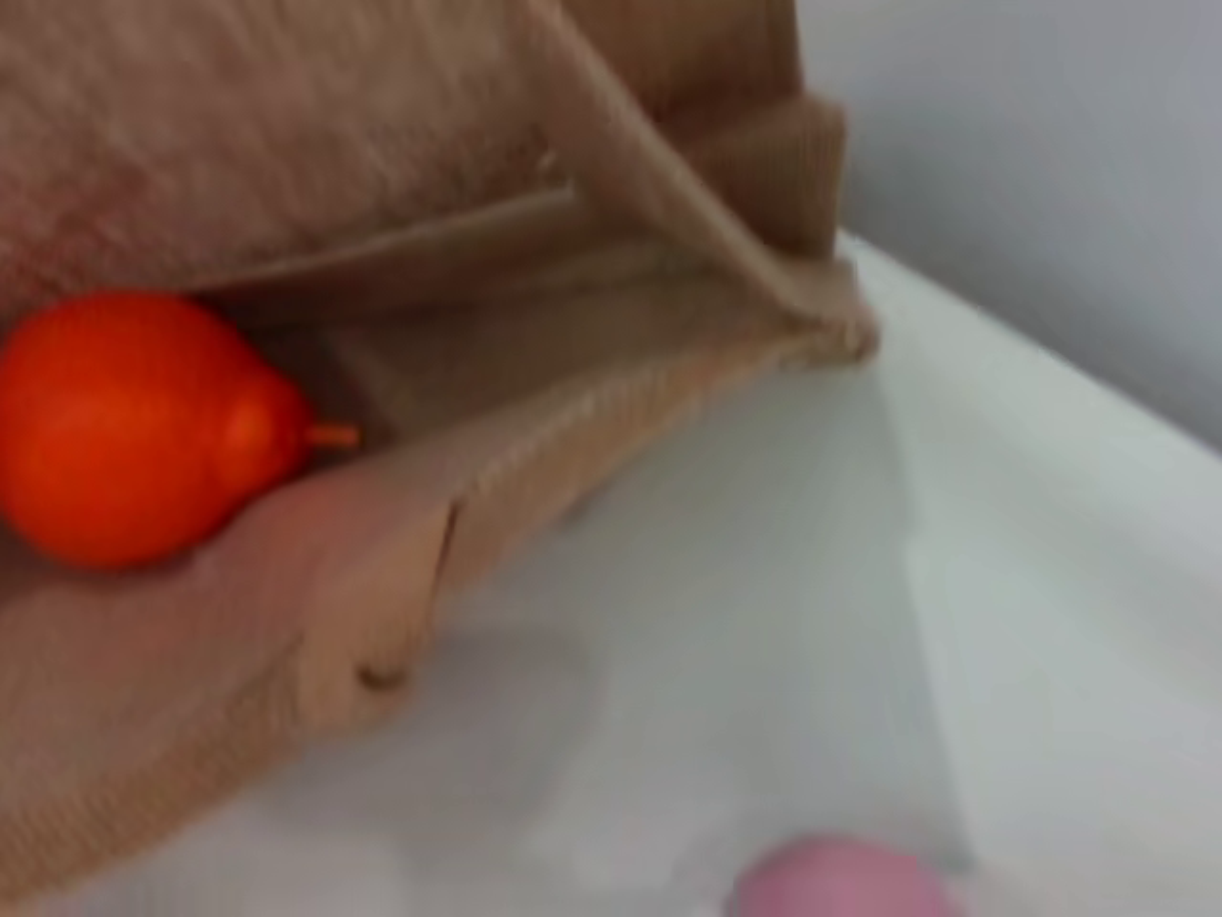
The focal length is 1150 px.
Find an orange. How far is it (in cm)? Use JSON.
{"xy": [125, 430], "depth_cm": 30.1}
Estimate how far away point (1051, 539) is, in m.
0.335
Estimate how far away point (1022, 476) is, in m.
0.351
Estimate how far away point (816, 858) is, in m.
0.238
